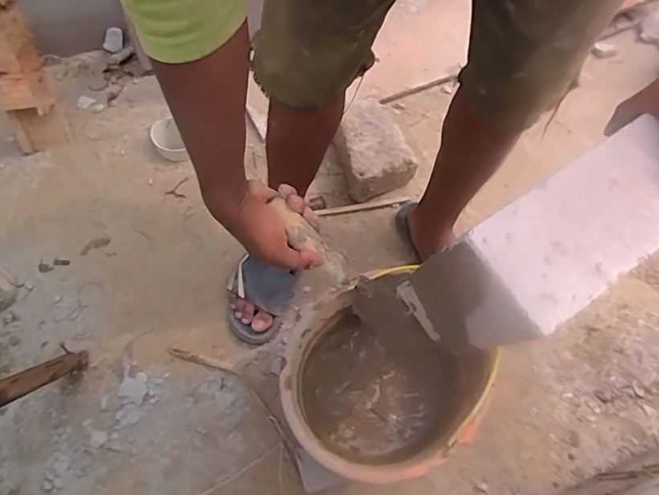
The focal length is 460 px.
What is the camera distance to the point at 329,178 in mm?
1127

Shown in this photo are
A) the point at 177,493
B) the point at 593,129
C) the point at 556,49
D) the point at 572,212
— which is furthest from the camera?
the point at 593,129

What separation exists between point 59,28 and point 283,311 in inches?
38.53

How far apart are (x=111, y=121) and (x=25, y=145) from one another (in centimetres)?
20.6

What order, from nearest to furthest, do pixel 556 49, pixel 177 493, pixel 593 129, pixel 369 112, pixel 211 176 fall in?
pixel 211 176, pixel 556 49, pixel 177 493, pixel 369 112, pixel 593 129

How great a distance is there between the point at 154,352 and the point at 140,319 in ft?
0.272

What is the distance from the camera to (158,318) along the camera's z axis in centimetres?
90.5

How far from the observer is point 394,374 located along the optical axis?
792 mm

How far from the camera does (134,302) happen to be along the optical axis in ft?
3.023

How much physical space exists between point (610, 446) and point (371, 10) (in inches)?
33.30

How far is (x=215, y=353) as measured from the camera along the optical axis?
0.872 metres

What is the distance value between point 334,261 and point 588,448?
646 millimetres

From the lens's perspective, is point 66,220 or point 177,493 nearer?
point 177,493

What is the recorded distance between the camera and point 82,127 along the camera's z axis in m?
1.129

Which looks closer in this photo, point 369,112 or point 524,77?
point 524,77

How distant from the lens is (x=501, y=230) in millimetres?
378

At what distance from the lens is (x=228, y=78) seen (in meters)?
0.442

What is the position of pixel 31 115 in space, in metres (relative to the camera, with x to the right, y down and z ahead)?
(-0.695, -0.308, 1.045)

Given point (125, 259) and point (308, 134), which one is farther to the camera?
point (125, 259)

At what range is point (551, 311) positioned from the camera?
0.366 m

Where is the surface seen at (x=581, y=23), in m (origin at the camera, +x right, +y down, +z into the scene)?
(0.281, -0.251, 0.530)

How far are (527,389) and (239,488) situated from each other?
585 millimetres

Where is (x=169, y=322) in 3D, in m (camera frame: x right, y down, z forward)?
(-0.319, 0.148, 0.902)
